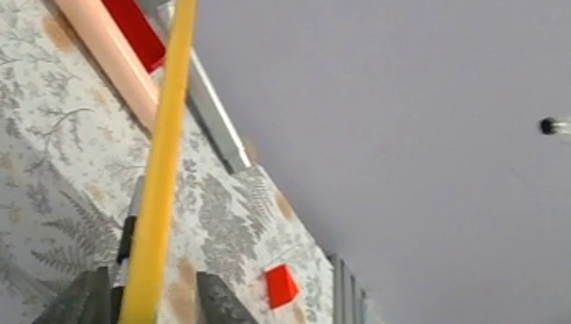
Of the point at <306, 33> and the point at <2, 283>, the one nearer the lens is the point at <2, 283>.
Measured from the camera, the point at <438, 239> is 101.6 centimetres away.
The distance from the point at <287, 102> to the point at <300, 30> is 9.6 centimetres.
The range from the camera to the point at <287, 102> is 92.8 centimetres.
